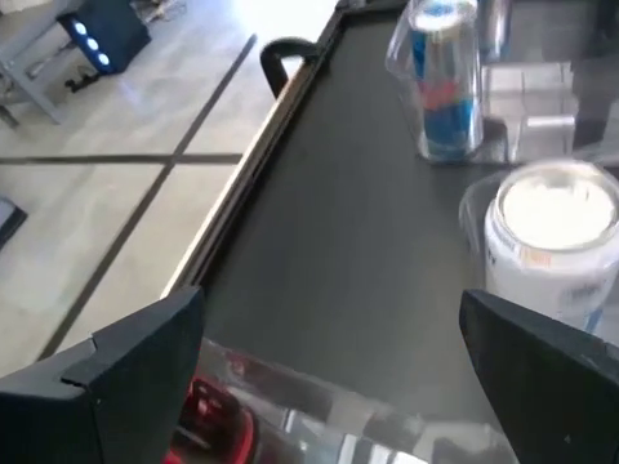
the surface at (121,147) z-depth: 8.0 feet
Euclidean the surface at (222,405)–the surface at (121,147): 8.1 feet
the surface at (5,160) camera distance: 9.5 feet
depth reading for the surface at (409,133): 1.5 feet
